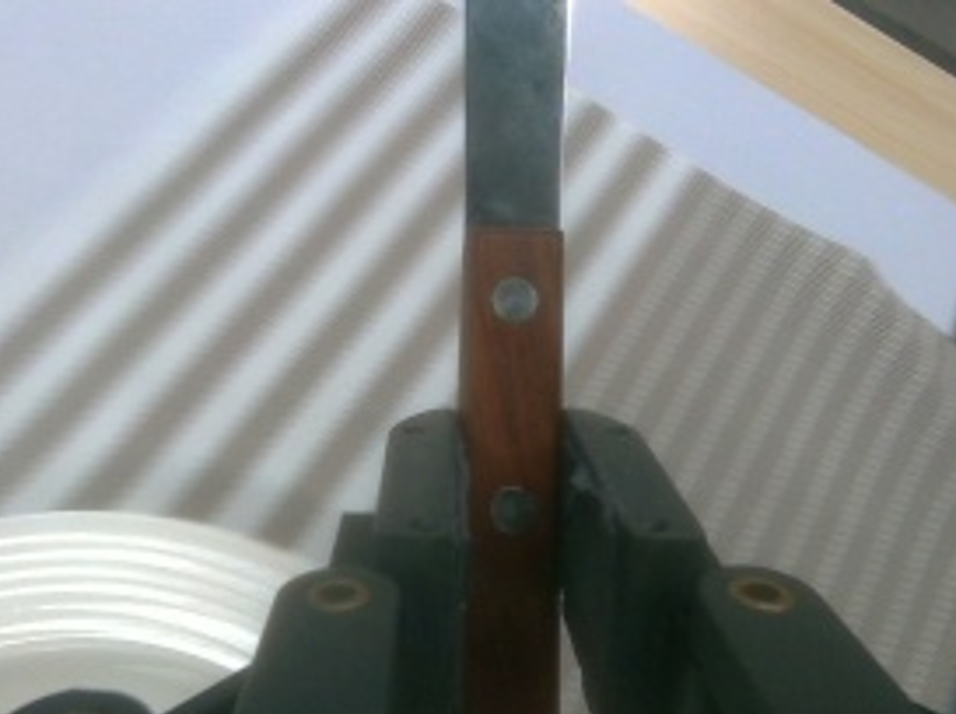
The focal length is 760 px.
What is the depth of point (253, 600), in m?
0.169
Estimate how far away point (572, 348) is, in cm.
24.0
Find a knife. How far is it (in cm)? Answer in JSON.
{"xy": [509, 404], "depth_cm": 8.7}
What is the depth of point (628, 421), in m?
0.236
